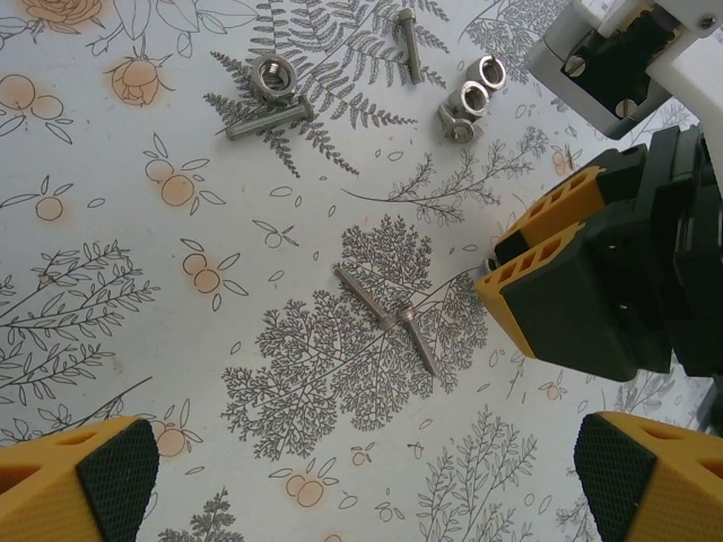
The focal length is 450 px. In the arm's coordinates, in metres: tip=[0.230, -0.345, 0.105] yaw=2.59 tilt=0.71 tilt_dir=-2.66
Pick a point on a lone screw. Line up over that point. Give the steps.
Lone screw: at (411, 41)
Spot straight below the gripper: (272, 390)
Gap right in the image ≈ 0.064 m
Gap up in the image ≈ 0.164 m
Image right, in the arm's axes = (cos(yaw), sin(yaw)) = (cos(2.59), sin(2.59)) = (-0.852, 0.524)
Image up, in the arm's axes = (-sin(yaw), cos(yaw)) = (-0.524, -0.852)
Move = gap right * image right + gap up * image up = 0.064 * (-0.852, 0.524) + 0.164 * (-0.524, -0.852) = (-0.140, -0.106) m
Goal = tip + move = (0.230, -0.345) + (-0.140, -0.106) = (0.090, -0.451) m
Distance to move = sqrt((-0.140)^2 + (-0.106)^2) = 0.176 m
Already lined up (within 0.02 m)? 0.176 >= 0.02, so no
